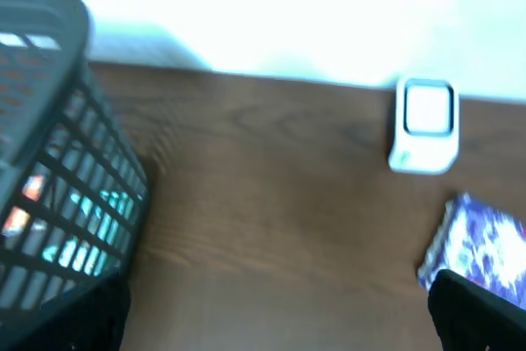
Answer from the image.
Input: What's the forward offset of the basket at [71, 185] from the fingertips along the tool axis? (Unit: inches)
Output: 6.7 inches.
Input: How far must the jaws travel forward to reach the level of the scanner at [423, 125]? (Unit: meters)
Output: 0.363 meters.
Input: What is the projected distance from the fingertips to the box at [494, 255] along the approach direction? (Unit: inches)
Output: 8.8 inches.
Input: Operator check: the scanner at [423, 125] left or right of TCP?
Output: Right.
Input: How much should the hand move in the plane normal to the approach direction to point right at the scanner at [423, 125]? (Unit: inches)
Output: Right 8.1 inches; down 2.4 inches.
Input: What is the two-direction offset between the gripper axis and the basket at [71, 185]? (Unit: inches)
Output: Left 7.0 inches; down 2.2 inches.
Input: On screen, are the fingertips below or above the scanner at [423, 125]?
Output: Below.
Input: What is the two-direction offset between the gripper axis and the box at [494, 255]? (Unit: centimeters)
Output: Right 25.8 centimeters; down 17.7 centimeters.
